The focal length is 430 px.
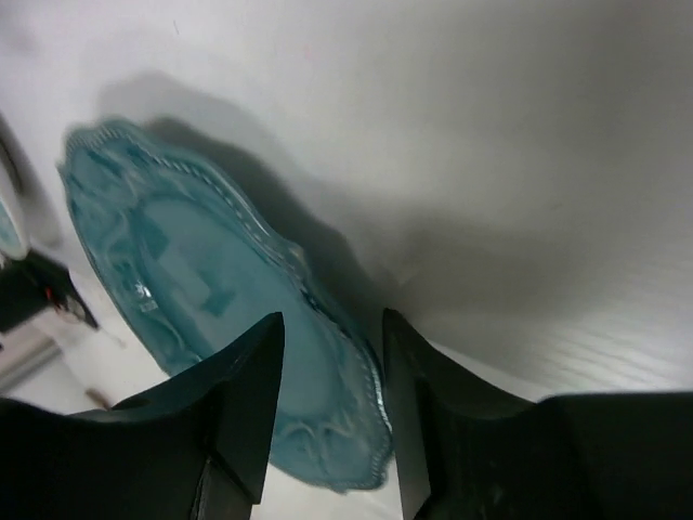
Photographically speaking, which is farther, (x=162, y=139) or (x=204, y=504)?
(x=162, y=139)

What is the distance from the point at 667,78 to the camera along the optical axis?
6.6 cm

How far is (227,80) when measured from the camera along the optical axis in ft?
0.412

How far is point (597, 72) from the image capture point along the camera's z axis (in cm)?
7.1

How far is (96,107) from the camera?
0.185 m

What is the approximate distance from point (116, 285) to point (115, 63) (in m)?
0.122

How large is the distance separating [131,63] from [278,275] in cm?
9.1

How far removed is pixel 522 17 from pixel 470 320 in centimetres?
7.8

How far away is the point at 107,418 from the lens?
0.041 meters

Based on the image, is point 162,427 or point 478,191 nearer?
point 162,427

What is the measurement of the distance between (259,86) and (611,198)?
9.2 cm

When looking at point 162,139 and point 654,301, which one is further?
point 162,139

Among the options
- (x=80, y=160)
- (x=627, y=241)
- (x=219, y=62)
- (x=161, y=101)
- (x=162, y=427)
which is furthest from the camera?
(x=80, y=160)

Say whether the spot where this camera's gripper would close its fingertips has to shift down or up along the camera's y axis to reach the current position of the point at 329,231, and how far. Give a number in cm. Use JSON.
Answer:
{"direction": "up", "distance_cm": 2.9}

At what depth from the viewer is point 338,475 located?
19.1 cm

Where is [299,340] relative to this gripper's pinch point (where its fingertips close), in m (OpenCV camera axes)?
(-0.014, 0.012, 0.022)

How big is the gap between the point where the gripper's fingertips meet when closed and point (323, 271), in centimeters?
1.8

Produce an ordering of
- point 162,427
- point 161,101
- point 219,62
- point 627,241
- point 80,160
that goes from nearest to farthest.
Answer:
point 162,427, point 627,241, point 219,62, point 161,101, point 80,160

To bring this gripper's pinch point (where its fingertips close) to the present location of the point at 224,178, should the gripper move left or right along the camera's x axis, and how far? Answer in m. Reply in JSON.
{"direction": "left", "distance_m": 0.034}

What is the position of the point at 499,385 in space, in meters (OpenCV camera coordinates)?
(0.047, 0.038, 0.132)

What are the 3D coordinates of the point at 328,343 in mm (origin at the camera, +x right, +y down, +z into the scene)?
(-7, 30, 157)

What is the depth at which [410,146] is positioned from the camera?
101 mm

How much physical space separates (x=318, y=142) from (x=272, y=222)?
0.046m

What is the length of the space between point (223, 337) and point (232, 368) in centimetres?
12.8

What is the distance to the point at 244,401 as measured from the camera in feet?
0.281

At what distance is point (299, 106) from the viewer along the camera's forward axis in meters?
0.115

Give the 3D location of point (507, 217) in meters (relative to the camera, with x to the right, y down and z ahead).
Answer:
(0.036, -0.010, 0.097)
